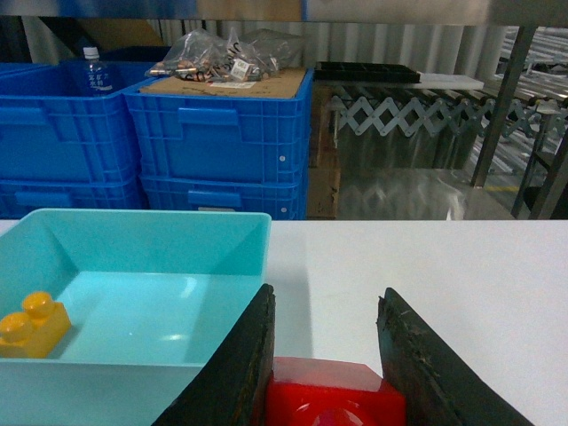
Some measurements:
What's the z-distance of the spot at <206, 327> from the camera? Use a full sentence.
The photo places the spot at <206, 327> at a depth of 42.3 centimetres.

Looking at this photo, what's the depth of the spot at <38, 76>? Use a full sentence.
The spot at <38, 76> is at a depth of 84.7 centimetres.

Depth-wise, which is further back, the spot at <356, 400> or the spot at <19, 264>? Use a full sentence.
For the spot at <356, 400> versus the spot at <19, 264>, the deeper object is the spot at <19, 264>.

